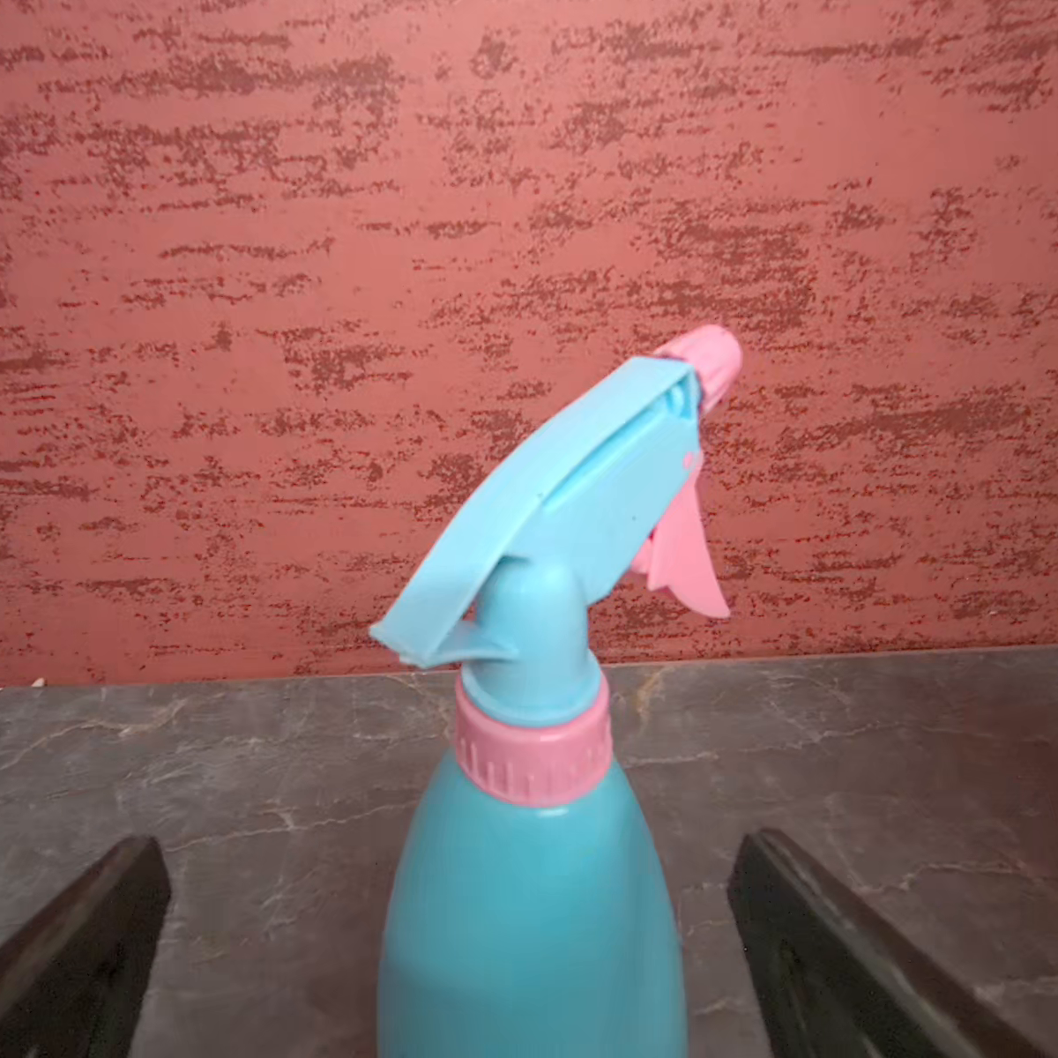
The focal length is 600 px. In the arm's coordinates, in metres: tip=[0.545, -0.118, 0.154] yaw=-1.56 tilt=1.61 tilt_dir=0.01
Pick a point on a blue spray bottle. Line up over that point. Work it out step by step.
Blue spray bottle: at (529, 960)
Where the gripper would land: (458, 1028)
Error right in the picture ≈ 0.014 m
Error up in the picture ≈ 0.004 m
Picture right, in the arm's axes = (cos(yaw), sin(yaw)) = (cos(-1.56), sin(-1.56)) = (0.011, -1.000)
Picture up, in the arm's axes = (-sin(yaw), cos(yaw)) = (1.000, 0.011)
Move = error right × picture right + error up × picture up = 0.014 × (0.011, -1.000) + 0.004 × (1.000, 0.011) = (0.004, -0.014) m
New position = tip + move = (0.545, -0.118) + (0.004, -0.014) = (0.549, -0.132) m
Distance to move = √(0.004² + (-0.014)²) = 0.015 m
Lined up before moving (within 0.02 m)? 0.015 < 0.02, so yes
